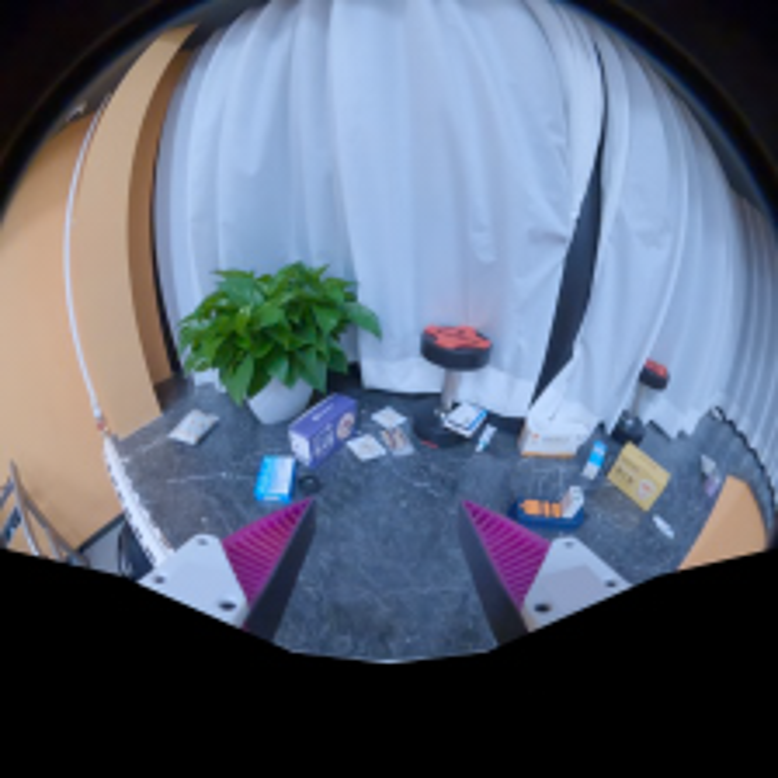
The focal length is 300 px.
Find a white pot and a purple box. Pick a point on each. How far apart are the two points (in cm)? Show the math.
White pot: at (279, 404), depth ≈ 73.1 cm
Purple box: at (324, 425), depth ≈ 64.9 cm
Offset in the image plane ≈ 14.1 cm
Depth offset = 73.1 − 64.9 = 8.2 cm
Distance = √(offset in the image plane² + depth offset²) = √(14.1² + 8.2²) = 16.3 cm
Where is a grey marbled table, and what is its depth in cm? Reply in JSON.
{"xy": [390, 574], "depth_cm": 44.7}
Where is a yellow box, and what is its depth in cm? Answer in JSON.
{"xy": [637, 477], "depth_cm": 54.1}
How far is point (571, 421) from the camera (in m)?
0.717
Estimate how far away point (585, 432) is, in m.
0.690
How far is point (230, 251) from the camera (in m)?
0.662
